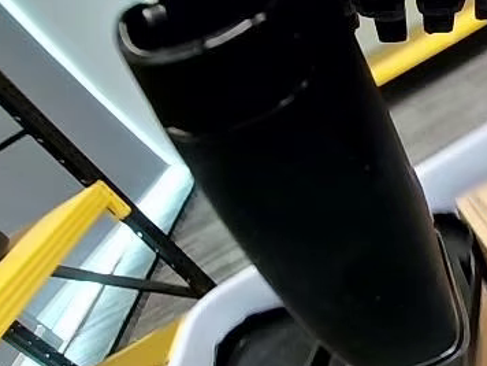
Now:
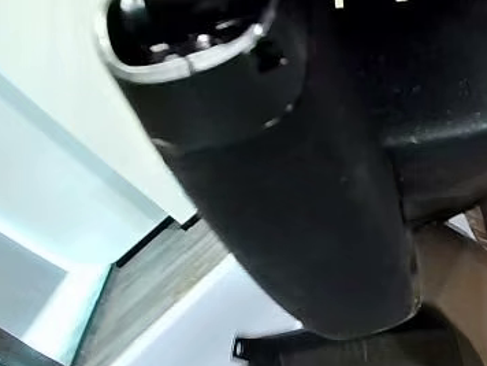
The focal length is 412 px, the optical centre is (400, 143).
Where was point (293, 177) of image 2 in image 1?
on the gripper
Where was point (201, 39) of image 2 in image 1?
moved
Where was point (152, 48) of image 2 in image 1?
on the gripper
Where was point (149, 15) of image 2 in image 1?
on the gripper
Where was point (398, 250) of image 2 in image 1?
on the gripper
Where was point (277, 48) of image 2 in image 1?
on the gripper
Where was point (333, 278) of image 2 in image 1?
on the gripper
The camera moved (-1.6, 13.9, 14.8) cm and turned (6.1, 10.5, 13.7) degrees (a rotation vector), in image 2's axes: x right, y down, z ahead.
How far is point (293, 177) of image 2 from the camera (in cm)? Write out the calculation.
Match in image 1: it moves with the camera, so can't triangulate
Depth ≈ 6.0 cm
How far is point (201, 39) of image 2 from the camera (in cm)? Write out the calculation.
Match in image 1: it moved, so can't triangulate
Depth ≈ 5.3 cm
